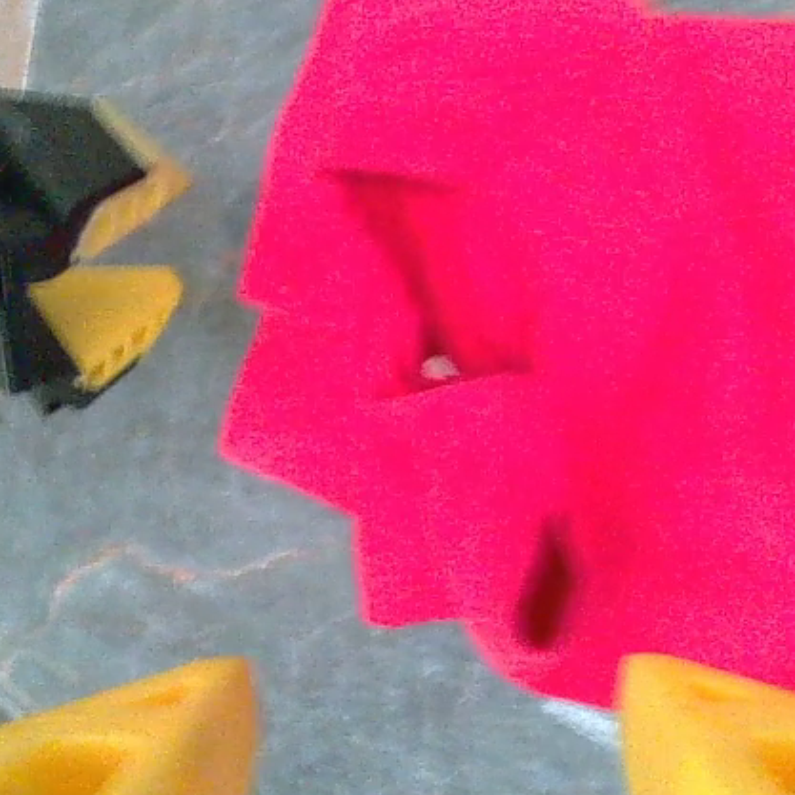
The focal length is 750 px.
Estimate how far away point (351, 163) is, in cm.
23.8
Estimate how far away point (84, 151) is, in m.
0.238
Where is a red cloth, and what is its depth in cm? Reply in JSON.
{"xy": [713, 262], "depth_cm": 20.6}
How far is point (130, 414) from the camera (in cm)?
36.4
